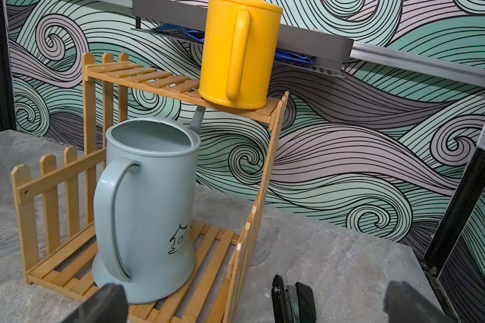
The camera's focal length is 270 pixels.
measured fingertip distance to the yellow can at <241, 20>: 26.1 cm
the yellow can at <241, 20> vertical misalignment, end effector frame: 6.7 cm up
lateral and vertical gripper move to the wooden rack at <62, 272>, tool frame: 26.9 cm to the left, 23.8 cm down
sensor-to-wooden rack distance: 38.3 cm
